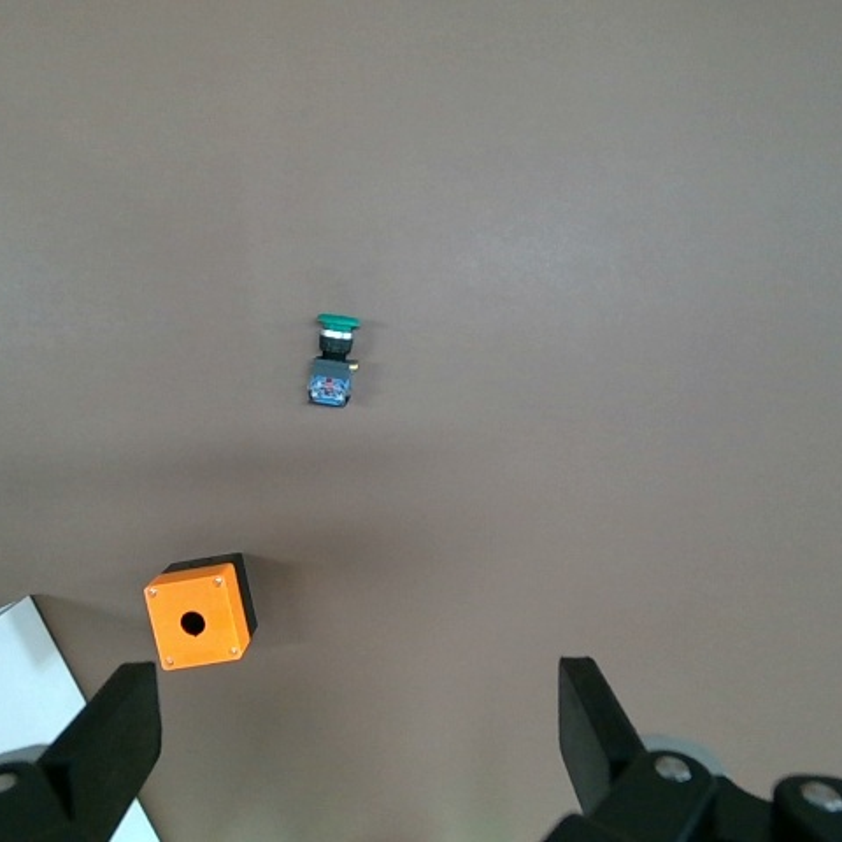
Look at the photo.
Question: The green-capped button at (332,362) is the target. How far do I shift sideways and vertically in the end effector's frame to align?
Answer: 47 mm left; 63 mm up

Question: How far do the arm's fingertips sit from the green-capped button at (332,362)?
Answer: approx. 448 mm

